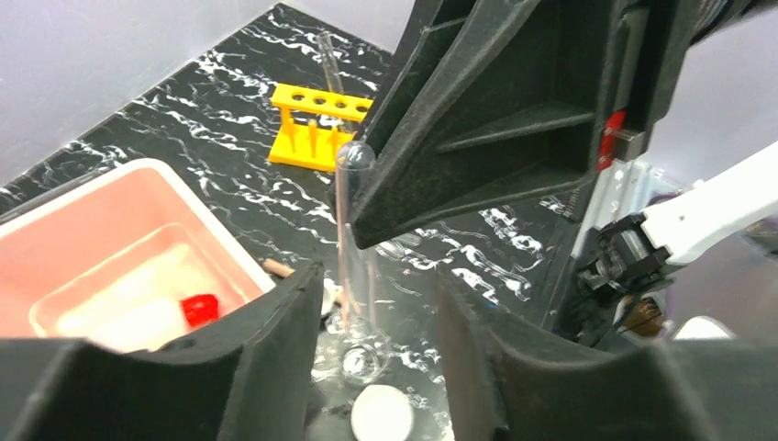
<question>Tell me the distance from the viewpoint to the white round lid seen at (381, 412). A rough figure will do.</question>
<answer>436 mm</answer>
